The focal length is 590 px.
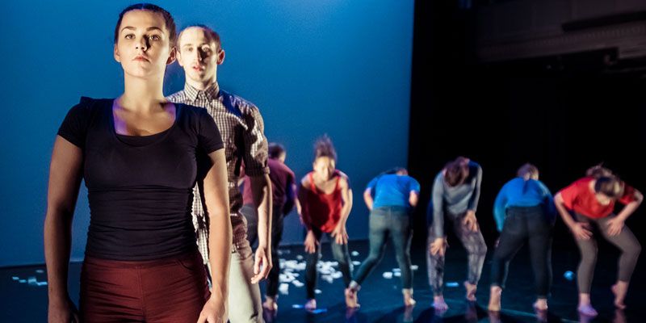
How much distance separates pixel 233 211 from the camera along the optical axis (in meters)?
2.02

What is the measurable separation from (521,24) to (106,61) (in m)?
5.63

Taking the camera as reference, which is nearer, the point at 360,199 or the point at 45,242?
the point at 45,242

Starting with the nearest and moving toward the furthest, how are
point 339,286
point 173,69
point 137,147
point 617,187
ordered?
point 137,147 < point 173,69 < point 617,187 < point 339,286

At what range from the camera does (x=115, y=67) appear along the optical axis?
21.6ft

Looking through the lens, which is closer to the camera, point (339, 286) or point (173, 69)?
point (173, 69)

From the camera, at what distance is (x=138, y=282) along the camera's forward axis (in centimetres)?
126

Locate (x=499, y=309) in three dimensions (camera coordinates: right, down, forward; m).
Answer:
(1.44, 1.21, 4.80)

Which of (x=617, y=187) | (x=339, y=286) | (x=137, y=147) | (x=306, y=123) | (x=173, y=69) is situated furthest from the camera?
(x=306, y=123)

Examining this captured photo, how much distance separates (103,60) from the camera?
256 inches

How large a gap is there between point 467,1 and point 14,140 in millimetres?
6784

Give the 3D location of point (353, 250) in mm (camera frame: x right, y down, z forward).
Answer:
(415, 1224, 8086)

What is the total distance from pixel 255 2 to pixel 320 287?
390 cm

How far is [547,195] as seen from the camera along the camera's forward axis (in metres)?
4.48

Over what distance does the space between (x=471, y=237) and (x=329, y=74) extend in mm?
4166

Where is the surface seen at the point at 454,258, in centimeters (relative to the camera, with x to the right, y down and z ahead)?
(175, 130, 785)

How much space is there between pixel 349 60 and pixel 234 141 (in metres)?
6.70

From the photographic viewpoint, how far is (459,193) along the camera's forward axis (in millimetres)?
4637

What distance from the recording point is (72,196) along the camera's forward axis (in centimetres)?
130

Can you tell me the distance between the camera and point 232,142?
6.64 ft

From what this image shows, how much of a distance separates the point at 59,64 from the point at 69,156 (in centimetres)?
558

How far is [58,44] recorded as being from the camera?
625 centimetres

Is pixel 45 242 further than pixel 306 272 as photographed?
No
